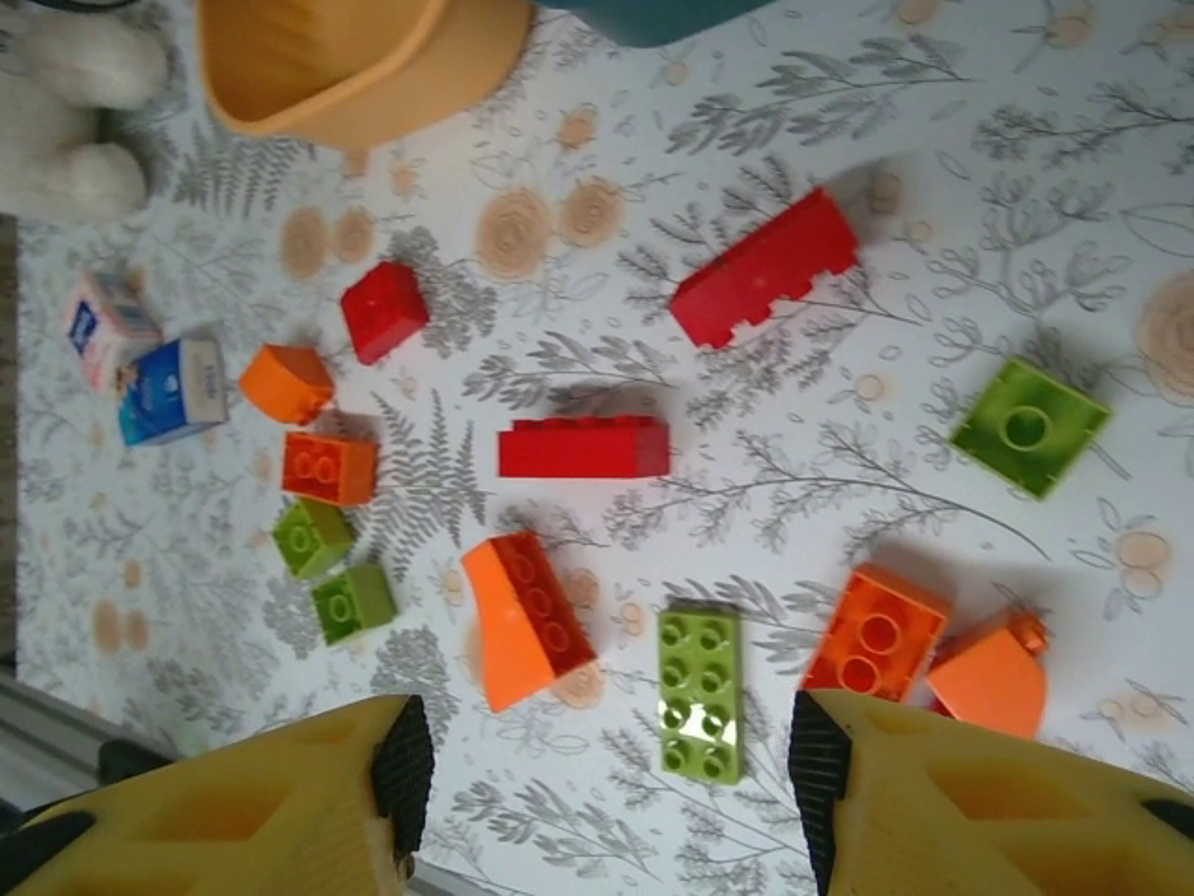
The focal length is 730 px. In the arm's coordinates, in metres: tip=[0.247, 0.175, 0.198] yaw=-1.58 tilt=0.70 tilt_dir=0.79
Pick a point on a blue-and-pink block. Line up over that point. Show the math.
Blue-and-pink block: pixel (168, 387)
Spot straight below the gripper: (875, 562)
Error right in the picture ~ -0.390 m
Error up in the picture ~ 0.085 m
Picture right, in the arm's axes = (cos(yaw), sin(yaw)) = (cos(-1.58), sin(-1.58)) = (-0.009, -1.000)
Picture up, in the arm's axes = (-sin(yaw), cos(yaw)) = (1.000, -0.009)
Move = error right * picture right + error up * picture up = -0.390 * (-0.009, -1.000) + 0.085 * (1.000, -0.009) = (0.089, 0.389) m
Goal = tip + move = (0.247, 0.175) + (0.089, 0.389) = (0.336, 0.564) m
Length of the move = sqrt(0.089**2 + 0.389**2) = 0.399 m
Lined up to begin with (within 0.02 m)? 0.399 >= 0.02, so no
